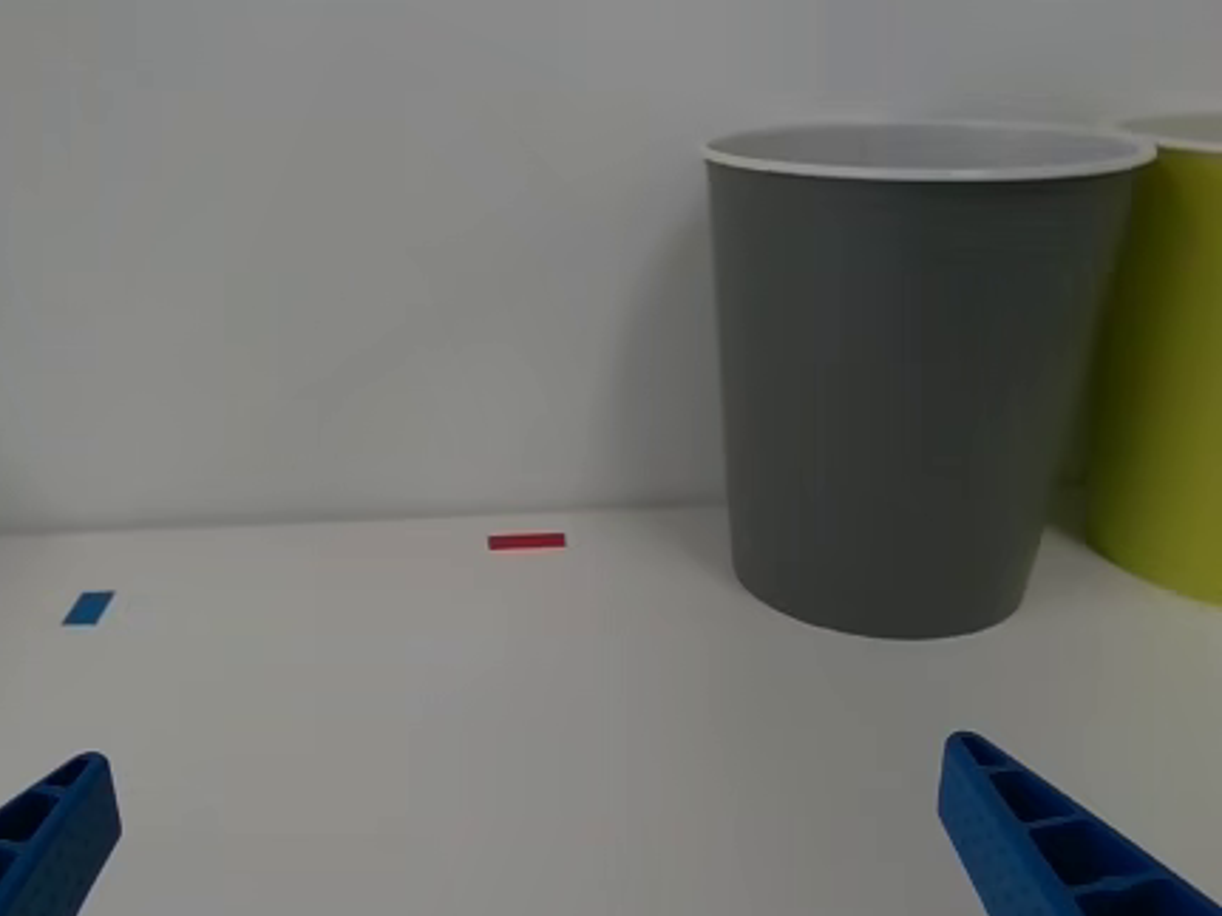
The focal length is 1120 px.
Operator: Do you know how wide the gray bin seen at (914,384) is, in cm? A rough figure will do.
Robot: Around 16 cm
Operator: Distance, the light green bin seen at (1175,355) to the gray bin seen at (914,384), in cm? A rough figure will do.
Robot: Around 16 cm
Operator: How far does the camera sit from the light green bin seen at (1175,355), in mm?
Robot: Around 538 mm
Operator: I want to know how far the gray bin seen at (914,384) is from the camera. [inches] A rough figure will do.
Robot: Around 19 in
